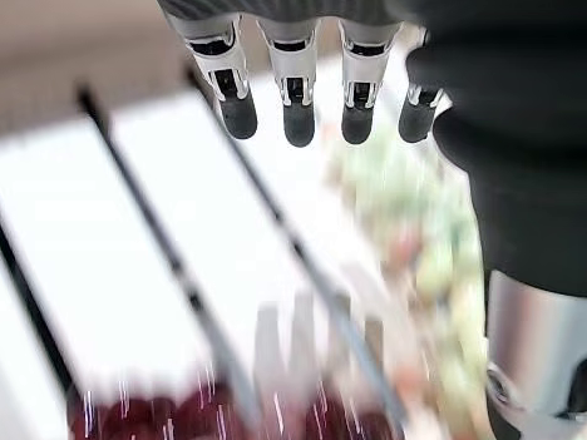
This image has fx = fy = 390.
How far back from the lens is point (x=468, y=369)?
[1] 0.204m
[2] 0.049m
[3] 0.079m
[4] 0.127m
1
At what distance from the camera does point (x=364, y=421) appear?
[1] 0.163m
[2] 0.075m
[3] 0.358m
1
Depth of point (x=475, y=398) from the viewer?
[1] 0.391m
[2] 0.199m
2
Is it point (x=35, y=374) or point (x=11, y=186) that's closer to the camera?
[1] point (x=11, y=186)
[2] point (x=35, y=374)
2
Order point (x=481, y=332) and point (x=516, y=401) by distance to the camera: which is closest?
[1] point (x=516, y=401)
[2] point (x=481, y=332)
1
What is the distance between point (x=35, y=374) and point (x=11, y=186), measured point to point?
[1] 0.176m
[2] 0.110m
2
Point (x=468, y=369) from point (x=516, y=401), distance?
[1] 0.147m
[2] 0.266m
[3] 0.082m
1
